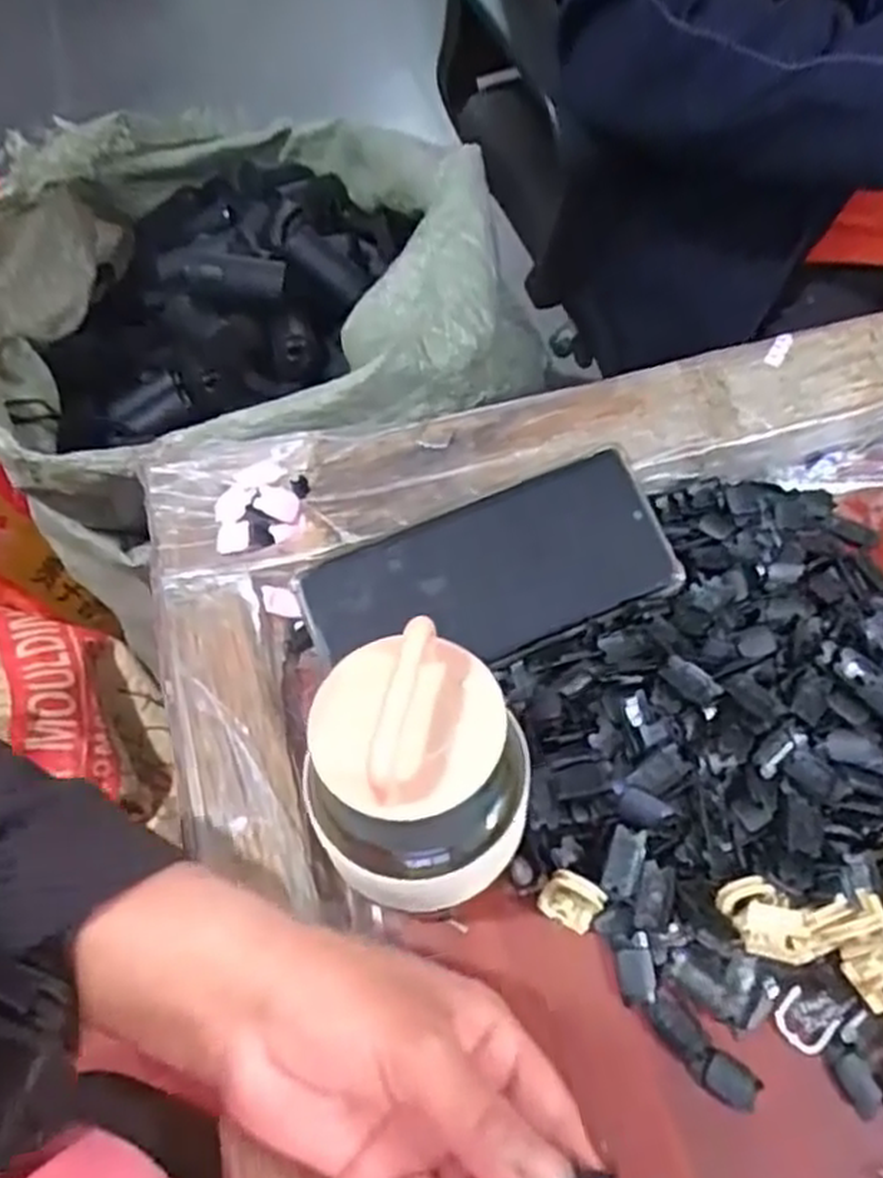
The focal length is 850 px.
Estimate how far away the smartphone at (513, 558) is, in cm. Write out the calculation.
Edge pixels: (317, 648), (655, 516)
Actual span parallel to the image plane ≈ 16.6 cm
Span in pixels = sqrt((655 - 317)^2 + (648 - 516)^2) = 363 px
Depth = focal length * actual span / span in pixels = 850 * 16.6 / 363 = 38.9 cm
